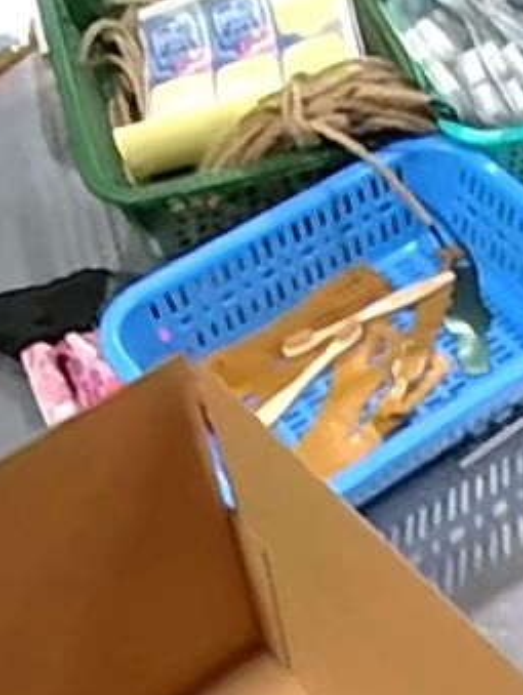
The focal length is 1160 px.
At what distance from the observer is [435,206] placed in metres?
0.877

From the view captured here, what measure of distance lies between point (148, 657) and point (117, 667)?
19 millimetres

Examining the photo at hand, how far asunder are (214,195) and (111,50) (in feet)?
0.833

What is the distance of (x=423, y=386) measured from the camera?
814 mm

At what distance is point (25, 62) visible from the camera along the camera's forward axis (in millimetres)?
1125

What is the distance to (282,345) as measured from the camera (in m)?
0.853

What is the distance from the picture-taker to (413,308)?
87.1cm

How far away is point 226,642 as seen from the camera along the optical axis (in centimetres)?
68.7

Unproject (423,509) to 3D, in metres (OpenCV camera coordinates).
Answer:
(0.109, 0.109, 0.770)

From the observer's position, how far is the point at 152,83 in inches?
42.40

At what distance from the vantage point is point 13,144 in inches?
41.64

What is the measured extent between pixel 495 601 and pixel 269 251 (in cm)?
30.6

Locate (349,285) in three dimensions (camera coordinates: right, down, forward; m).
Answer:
(0.067, -0.046, 0.880)

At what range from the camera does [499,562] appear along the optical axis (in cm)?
73.6

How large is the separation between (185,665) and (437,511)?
199 millimetres

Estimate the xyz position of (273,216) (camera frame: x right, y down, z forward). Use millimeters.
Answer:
(10, -95, 856)
